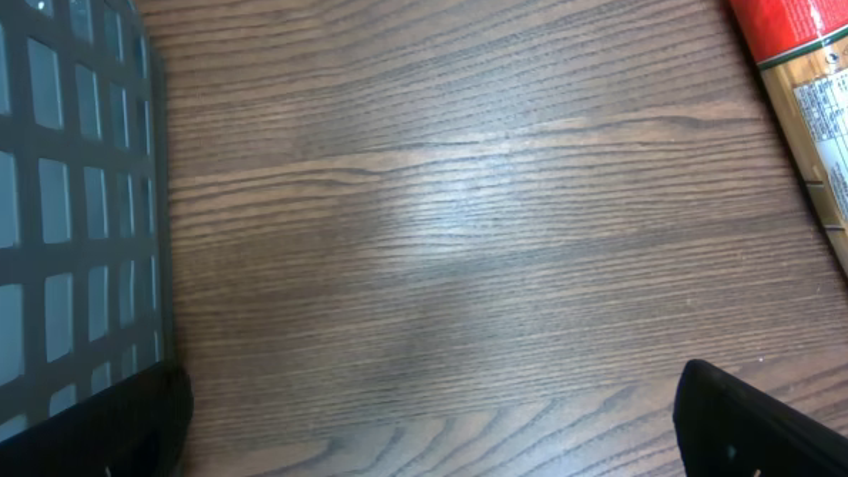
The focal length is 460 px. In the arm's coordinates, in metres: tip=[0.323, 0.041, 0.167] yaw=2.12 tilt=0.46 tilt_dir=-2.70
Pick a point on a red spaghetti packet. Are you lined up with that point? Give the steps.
Red spaghetti packet: pixel (798, 2)
Spot straight below the gripper: (409, 281)
Gap right in the image ~ 0.206 m
Gap up in the image ~ 0.153 m
Image right, in the arm's axes = (cos(yaw), sin(yaw)) = (cos(2.12), sin(2.12)) = (-0.522, 0.853)
Image up, in the arm's axes = (-sin(yaw), cos(yaw)) = (-0.853, -0.522)
Move = gap right * image right + gap up * image up = 0.206 * (-0.522, 0.853) + 0.153 * (-0.853, -0.522) = (-0.238, 0.096) m
Goal = tip + move = (0.323, 0.041) + (-0.238, 0.096) = (0.085, 0.137) m
Length of the move = sqrt((-0.238)**2 + 0.096**2) = 0.257 m
Lined up (within 0.02 m)? 0.257 >= 0.02, so no
